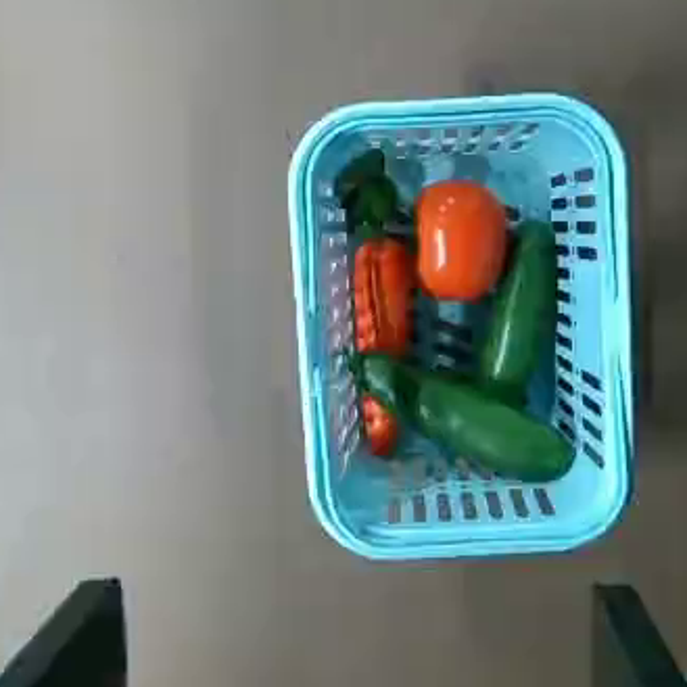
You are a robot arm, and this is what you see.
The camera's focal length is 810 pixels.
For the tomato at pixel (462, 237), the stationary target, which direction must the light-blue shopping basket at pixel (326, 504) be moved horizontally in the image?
right
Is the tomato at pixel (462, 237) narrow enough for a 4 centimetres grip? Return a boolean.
false
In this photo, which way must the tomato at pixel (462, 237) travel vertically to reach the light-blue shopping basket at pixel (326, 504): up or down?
down
